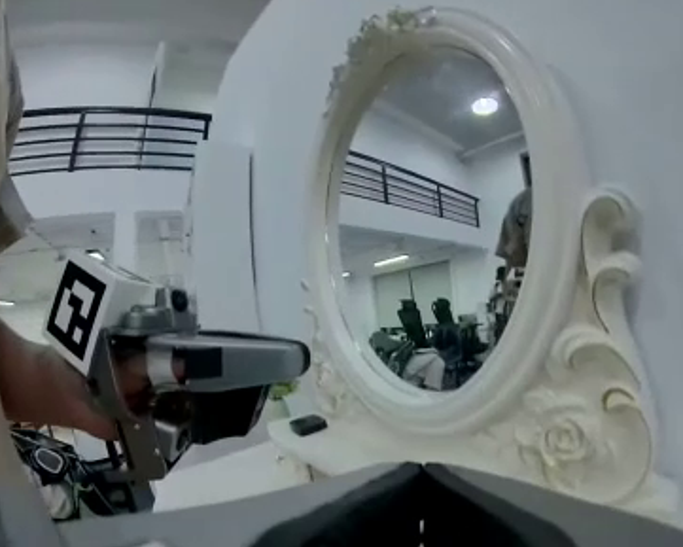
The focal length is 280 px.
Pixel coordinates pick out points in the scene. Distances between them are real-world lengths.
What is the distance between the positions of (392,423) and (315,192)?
513 millimetres

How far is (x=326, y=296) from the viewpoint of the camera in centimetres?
63.4

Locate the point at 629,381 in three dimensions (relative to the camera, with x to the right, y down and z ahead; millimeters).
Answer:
(260, 93, 163)

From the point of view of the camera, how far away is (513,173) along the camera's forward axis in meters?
0.296

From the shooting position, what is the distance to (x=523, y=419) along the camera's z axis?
259 mm

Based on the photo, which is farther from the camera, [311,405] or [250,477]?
[311,405]

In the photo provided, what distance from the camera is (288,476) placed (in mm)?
553

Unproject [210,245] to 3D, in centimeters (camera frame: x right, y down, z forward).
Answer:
(-61.8, -14.2, 138.2)

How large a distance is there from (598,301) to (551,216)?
0.328ft

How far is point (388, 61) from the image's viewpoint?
47.4cm

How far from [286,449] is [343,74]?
767 millimetres

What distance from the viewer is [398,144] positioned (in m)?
0.506

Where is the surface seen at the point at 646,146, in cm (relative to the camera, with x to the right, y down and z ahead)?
(26.4, -13.5, 16.2)

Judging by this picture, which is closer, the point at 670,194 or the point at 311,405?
the point at 670,194

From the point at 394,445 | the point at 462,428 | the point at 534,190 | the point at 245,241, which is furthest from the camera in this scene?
the point at 245,241

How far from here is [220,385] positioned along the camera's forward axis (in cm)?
16.3

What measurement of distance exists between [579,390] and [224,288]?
4.572 feet

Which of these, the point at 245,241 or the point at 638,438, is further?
the point at 245,241

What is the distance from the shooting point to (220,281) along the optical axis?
135.9 cm

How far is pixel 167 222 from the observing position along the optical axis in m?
3.651

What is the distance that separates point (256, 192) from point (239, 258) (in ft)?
1.025

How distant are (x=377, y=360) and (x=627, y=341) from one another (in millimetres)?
419

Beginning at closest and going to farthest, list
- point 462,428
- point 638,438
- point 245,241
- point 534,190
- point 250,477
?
point 638,438 → point 534,190 → point 462,428 → point 250,477 → point 245,241
